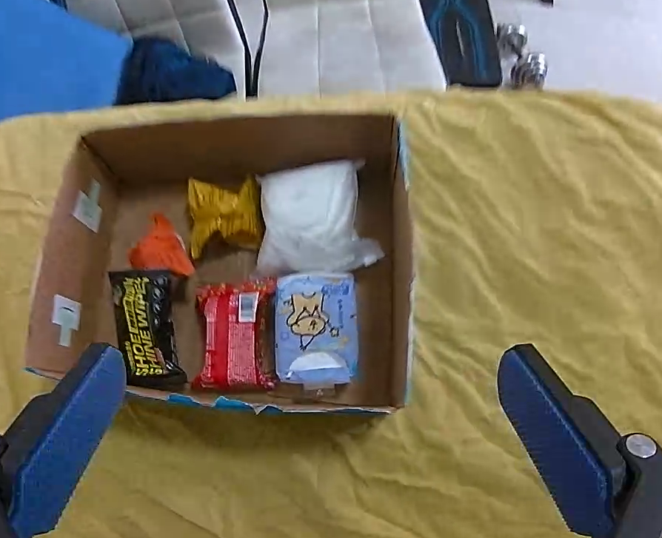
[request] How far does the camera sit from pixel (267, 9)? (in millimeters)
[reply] 1021
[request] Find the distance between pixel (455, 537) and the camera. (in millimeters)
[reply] 356
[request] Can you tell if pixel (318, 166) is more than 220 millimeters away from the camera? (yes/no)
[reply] Yes.
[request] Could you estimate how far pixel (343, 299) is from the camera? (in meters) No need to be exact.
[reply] 0.39
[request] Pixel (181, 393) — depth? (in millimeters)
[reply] 427
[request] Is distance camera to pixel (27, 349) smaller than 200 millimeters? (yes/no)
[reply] No.
